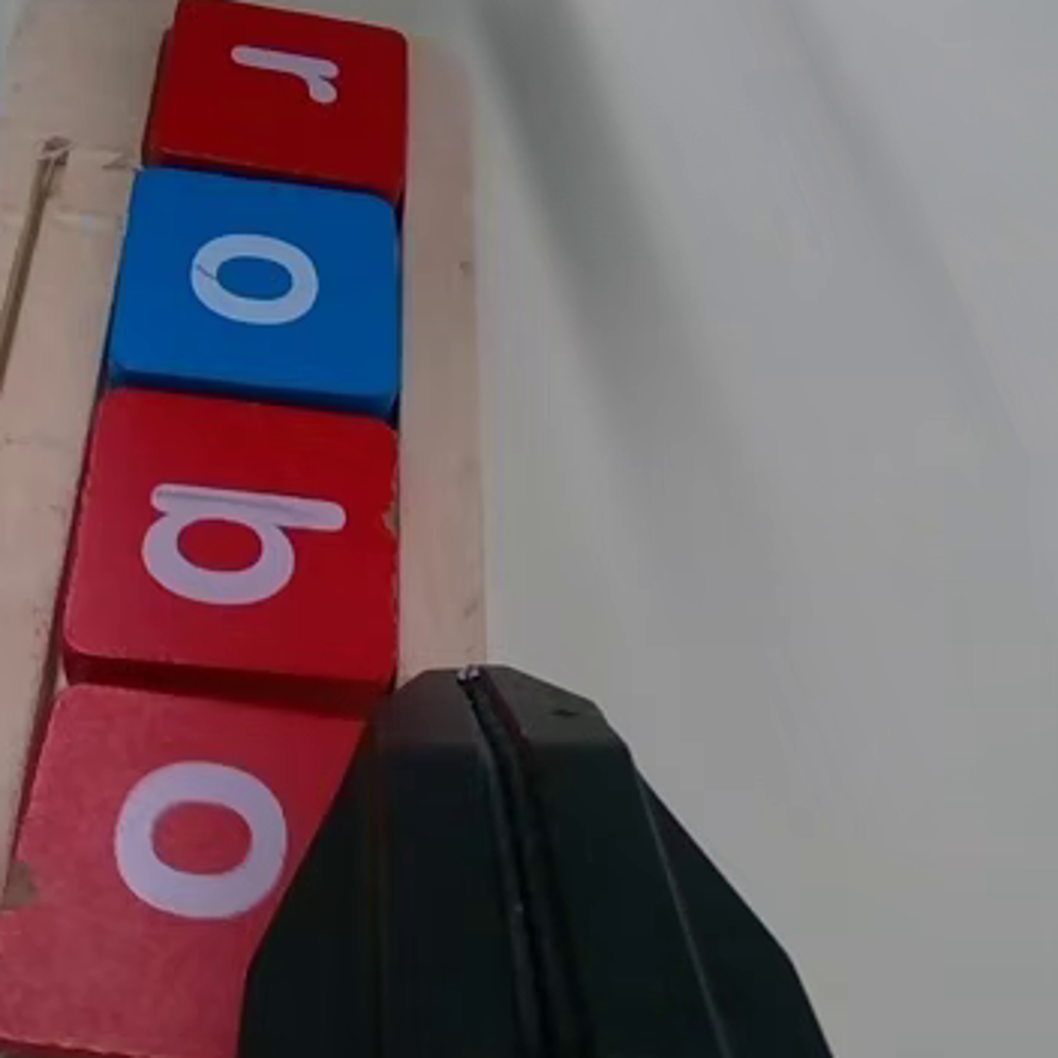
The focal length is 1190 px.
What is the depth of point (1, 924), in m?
0.094
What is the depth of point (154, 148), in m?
0.141
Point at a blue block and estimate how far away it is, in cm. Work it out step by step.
Pixel: (256, 290)
Endpoints: (120, 273), (398, 307)
Apparent size = √((398 − 120)² + (307 − 273)²) = 280 px
Physical size ≈ 3.1 cm
Distance from the camera = focal length × physical size ÷ apparent size = 1190 × 3.1 ÷ 280 = 13.2 cm
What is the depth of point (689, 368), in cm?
15.3
